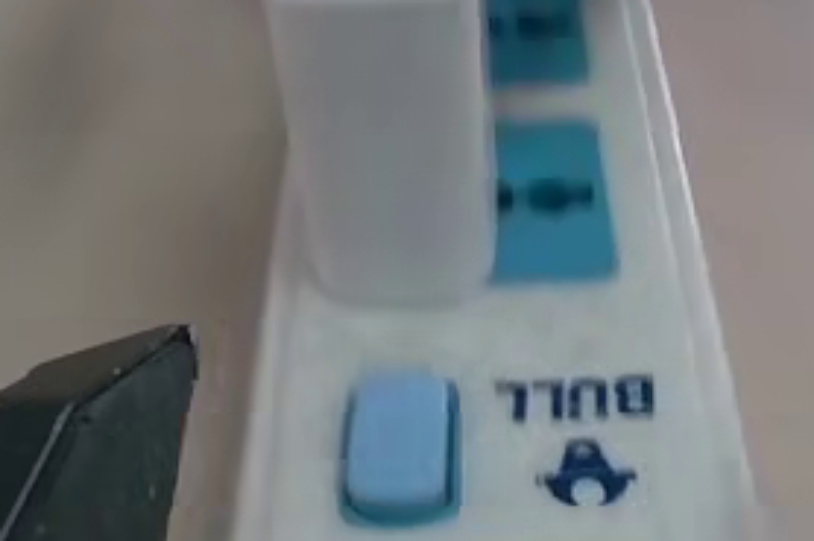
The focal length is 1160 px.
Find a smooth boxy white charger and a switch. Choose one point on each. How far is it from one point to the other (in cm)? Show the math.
Smooth boxy white charger: pixel (376, 57), depth ≈ 12.0 cm
Switch: pixel (396, 451), depth ≈ 12.5 cm
Gap across the image ≈ 4.2 cm
Depth gap = 12.5 − 12.0 = 0.5 cm
Straight-line distance = √(gap across the image² + depth gap²) = √(4.2² + 0.5²) = 4.2 cm
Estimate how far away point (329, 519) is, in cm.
12.3
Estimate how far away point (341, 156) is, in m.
0.129
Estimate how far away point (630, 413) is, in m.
0.131
